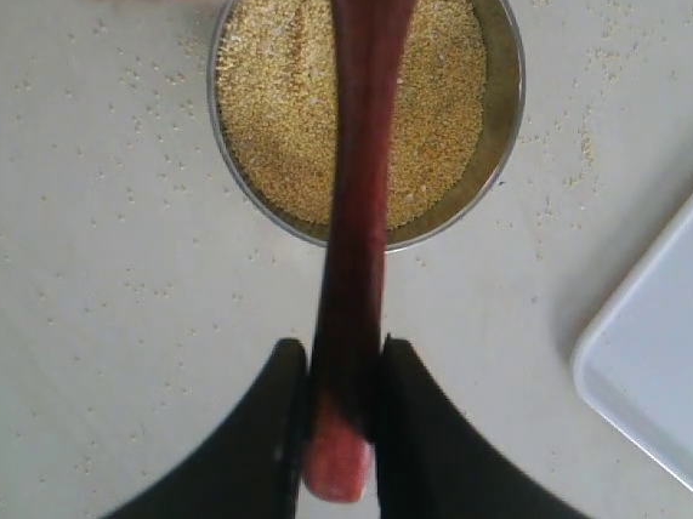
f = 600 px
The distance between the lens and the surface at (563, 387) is 38.9 cm.
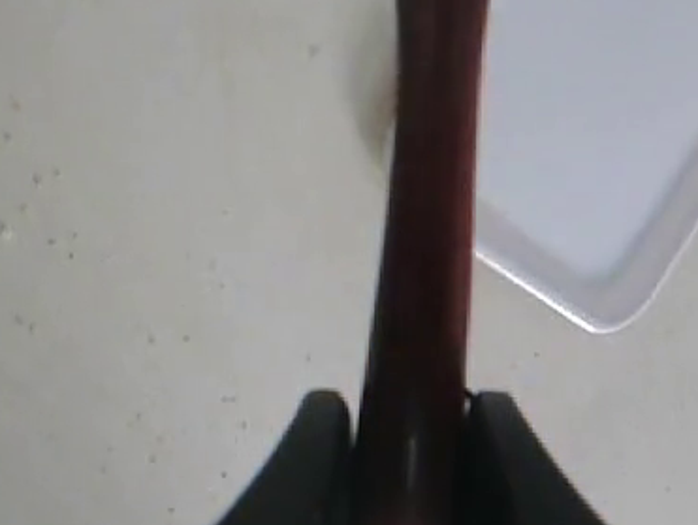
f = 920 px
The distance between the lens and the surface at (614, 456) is 50.2 cm.
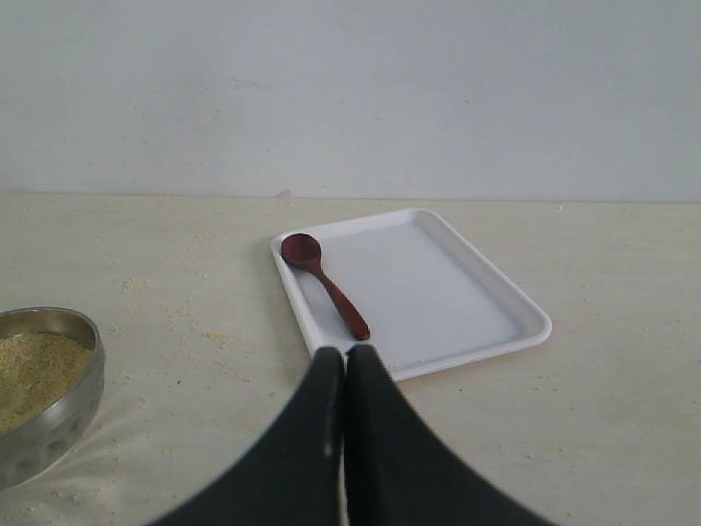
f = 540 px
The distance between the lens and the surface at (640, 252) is 55.2 cm.
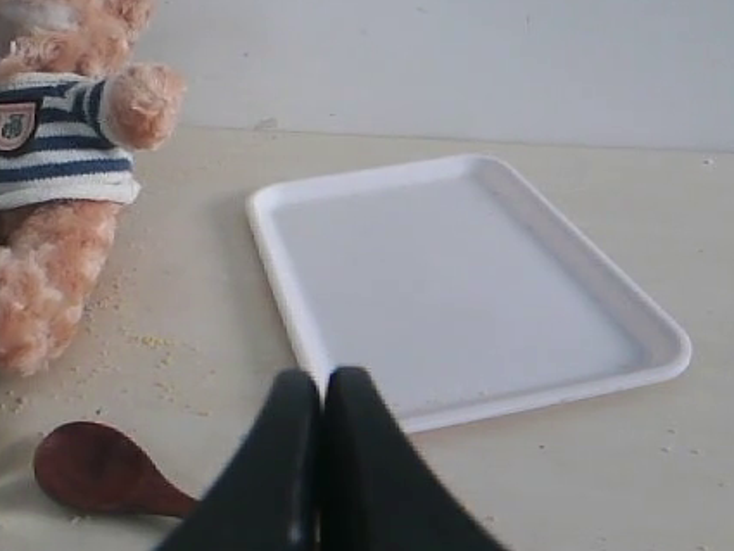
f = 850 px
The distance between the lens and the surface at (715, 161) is 64.8 cm.
